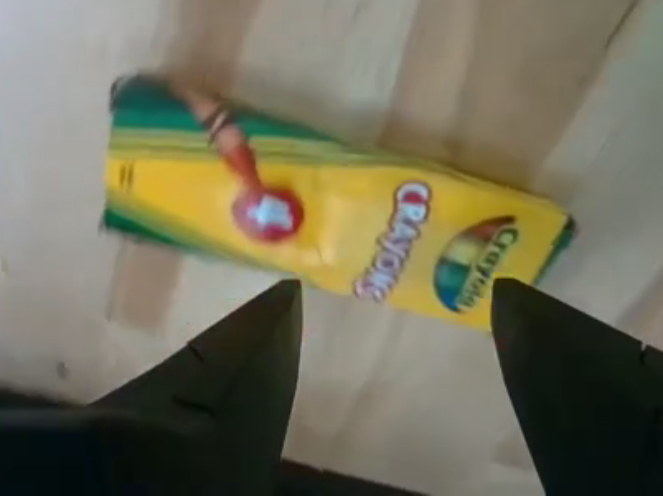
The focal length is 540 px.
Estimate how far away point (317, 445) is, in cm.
18.2
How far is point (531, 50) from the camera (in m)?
0.107
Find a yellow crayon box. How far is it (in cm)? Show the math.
Position in the image: (239, 188)
Edge pixels: (109, 146), (539, 275)
Apparent size = sqrt((539 - 109)^2 + (275 - 146)^2) = 449 px
True size ≈ 9.6 cm
Distance = focal length * true size / apparent size = 540 * 9.6 / 449 = 11.5 cm
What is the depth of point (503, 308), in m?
0.101
